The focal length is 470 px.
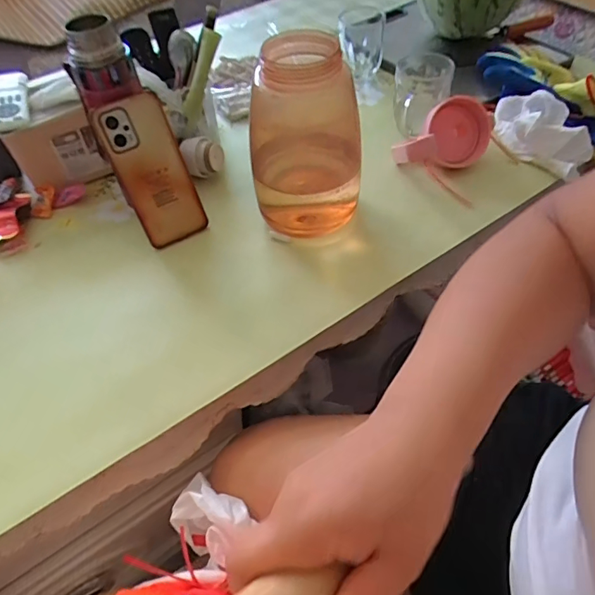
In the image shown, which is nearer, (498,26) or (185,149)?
(185,149)

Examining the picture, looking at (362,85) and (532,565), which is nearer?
(532,565)

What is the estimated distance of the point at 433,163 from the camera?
0.611m

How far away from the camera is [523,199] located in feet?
1.951

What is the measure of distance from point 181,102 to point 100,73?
0.143m

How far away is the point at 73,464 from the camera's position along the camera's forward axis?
413mm

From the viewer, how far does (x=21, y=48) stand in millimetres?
1177

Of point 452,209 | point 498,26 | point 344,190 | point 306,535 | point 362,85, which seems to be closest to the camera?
point 306,535

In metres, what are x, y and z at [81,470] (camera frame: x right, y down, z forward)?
(-0.189, 0.152, 0.409)

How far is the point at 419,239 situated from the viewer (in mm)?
561

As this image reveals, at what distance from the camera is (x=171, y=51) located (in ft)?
2.073

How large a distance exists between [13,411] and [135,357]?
120 mm

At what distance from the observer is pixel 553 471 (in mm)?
385

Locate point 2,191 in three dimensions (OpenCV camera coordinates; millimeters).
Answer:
(-397, -143, 630)

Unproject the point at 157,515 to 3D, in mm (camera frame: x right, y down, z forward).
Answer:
(-169, 265, 567)

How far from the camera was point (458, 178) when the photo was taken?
623mm

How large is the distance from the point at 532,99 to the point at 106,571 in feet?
2.726

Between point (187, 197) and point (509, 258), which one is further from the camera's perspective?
point (187, 197)

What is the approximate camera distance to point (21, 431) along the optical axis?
1.417 ft

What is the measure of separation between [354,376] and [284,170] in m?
0.431

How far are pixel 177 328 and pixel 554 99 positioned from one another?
58.3cm

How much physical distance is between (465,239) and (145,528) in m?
0.519

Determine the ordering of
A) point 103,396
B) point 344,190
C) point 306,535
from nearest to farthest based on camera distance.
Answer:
1. point 306,535
2. point 103,396
3. point 344,190
